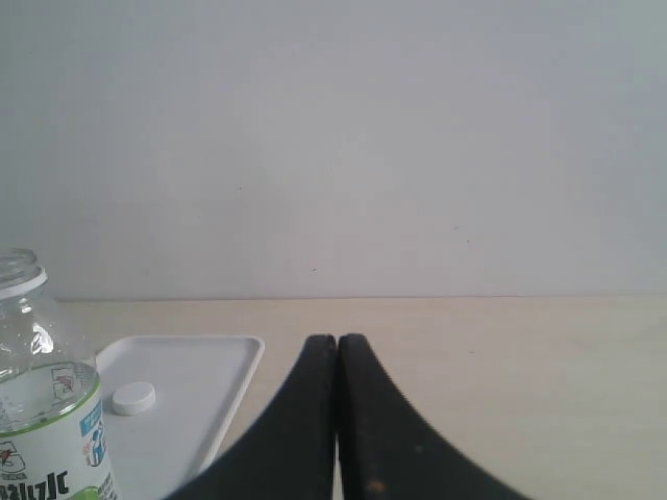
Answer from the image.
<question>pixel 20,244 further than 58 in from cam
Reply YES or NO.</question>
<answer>NO</answer>
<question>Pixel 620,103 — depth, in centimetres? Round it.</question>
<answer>62 cm</answer>
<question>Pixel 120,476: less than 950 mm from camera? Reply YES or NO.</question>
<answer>YES</answer>
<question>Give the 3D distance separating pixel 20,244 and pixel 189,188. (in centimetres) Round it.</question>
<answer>28 cm</answer>
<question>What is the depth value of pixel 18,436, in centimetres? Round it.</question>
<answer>28 cm</answer>
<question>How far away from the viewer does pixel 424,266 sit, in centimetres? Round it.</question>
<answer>72 cm</answer>
